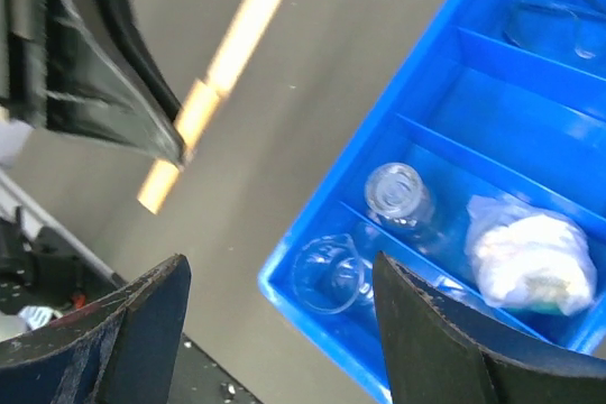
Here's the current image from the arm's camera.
The blue bin @ 520,99 should sit in the middle of the final image. Adding canvas is not allowed, only trimming: which side, left or right? left
Is there more horizontal room between the blue bin @ 520,99 and the right edge of the photo than between it and the left edge? no
If something struck the plastic bag @ 528,251 on its left as seen in the photo, would the plastic bag @ 528,251 move toward the middle or the edge of the frame? the edge
